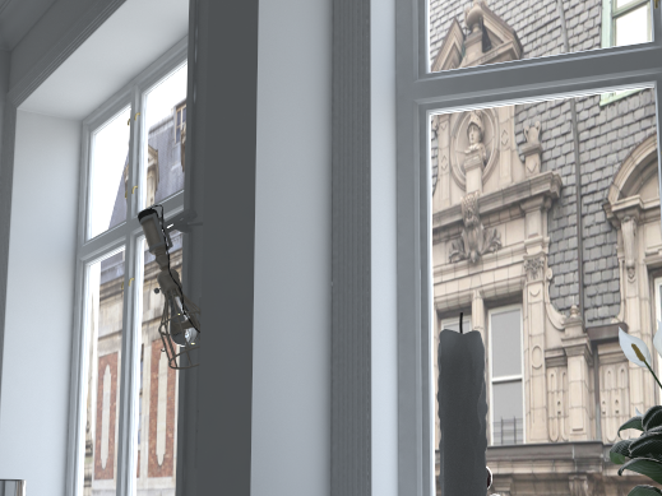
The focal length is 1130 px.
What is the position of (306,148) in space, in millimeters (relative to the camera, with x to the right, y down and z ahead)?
(-58, -231, 2649)

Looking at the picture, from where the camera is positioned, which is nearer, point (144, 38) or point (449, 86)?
point (449, 86)

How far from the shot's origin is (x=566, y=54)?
2.91 m

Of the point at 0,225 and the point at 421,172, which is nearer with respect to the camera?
the point at 421,172

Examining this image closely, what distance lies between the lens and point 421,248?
2923 mm

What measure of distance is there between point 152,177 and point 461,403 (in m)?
3.78

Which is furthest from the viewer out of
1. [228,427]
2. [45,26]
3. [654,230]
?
[45,26]

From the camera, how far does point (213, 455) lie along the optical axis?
2323 mm

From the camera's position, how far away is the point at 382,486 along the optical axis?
2.65 metres

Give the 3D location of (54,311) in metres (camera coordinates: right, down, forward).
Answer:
(-1.18, 0.27, 4.76)

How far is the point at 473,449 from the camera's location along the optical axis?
657mm

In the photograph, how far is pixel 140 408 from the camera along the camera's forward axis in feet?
13.7

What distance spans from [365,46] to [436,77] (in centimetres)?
26

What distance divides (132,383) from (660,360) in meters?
2.18

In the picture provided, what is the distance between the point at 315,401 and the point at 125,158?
2.32 meters

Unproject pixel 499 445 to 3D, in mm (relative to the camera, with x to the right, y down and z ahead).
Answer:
(408, 481, 2763)

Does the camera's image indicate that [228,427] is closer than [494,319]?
Yes

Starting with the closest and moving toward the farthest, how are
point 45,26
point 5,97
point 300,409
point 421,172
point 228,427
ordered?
point 228,427 < point 300,409 < point 421,172 < point 45,26 < point 5,97

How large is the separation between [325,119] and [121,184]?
6.69ft

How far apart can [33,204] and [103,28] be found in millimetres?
1055

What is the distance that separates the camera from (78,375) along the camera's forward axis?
4713mm

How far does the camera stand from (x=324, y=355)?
103 inches

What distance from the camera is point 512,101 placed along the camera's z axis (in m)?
2.93
